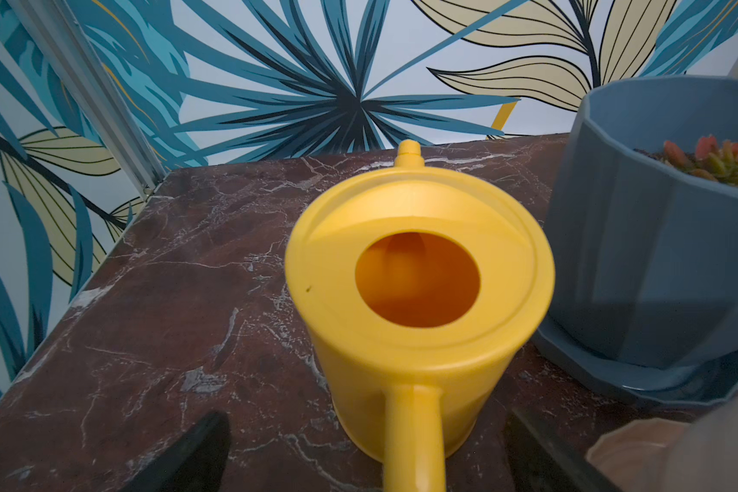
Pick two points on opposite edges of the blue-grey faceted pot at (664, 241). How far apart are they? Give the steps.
True size ≈ 16.4 cm
Edges: (662, 77), (662, 368)
Apparent size = 368 - 77 = 291 px
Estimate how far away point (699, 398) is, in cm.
16.6
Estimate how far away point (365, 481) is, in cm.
15.7
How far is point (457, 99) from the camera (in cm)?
39.6
